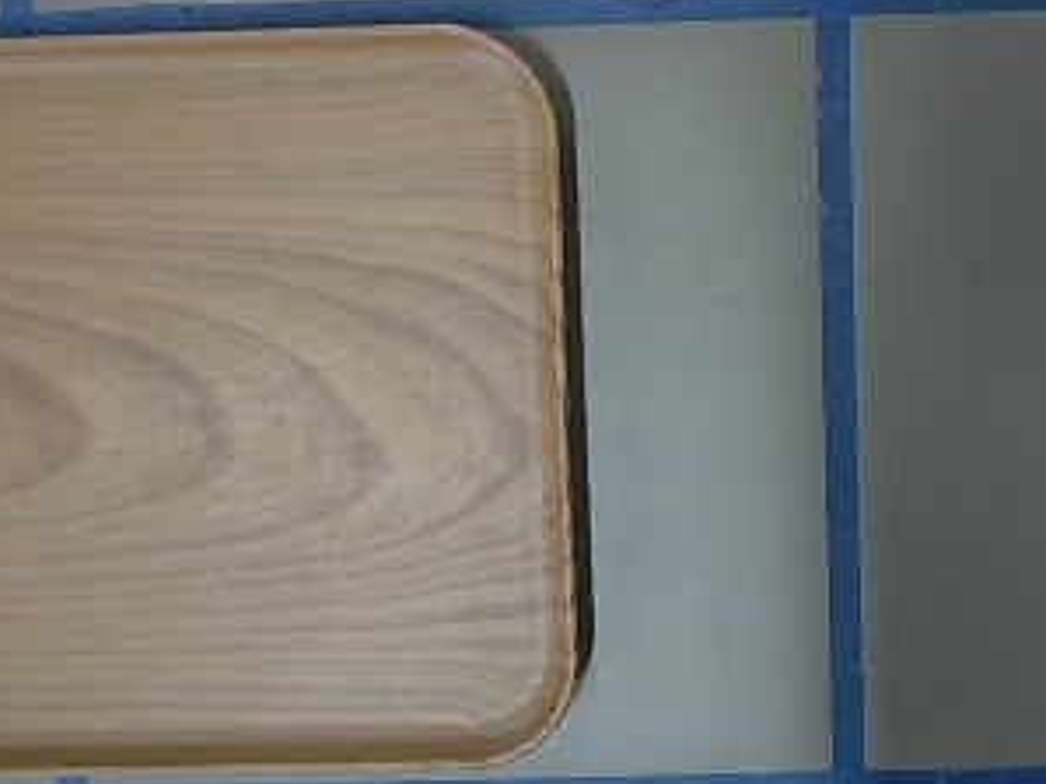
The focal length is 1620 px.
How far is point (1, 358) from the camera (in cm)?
49.5
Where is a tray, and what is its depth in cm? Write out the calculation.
Location: (85, 400)
Edges: (78, 40), (87, 764)
Size in the image = sqrt((87 - 78)^2 + (764 - 40)^2) = 724 px
True size: about 22.5 cm
Distance from the camera = focal length * true size / size in the image = 1620 * 22.5 / 724 = 50.3 cm
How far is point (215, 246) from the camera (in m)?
0.490
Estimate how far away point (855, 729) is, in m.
0.502
